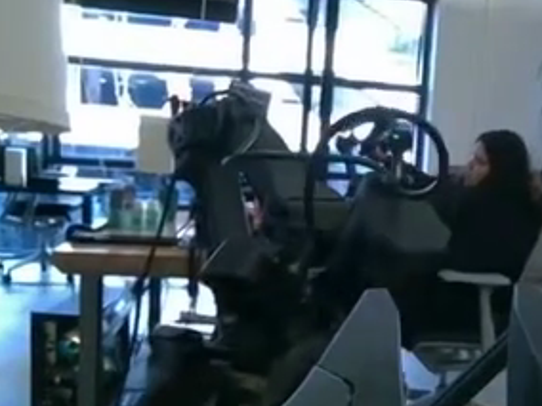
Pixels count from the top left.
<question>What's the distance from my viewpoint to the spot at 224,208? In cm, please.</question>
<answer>Approx. 65.6 centimeters</answer>
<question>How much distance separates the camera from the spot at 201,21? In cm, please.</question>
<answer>Approx. 437.6 centimeters</answer>
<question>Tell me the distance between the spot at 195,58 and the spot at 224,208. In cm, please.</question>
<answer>Approx. 386.1 centimeters</answer>
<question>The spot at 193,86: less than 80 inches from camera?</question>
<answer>No</answer>
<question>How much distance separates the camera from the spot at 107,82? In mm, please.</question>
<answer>Approx. 4245 millimeters</answer>
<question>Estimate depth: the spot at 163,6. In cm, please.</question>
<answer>Approx. 445.2 centimeters</answer>
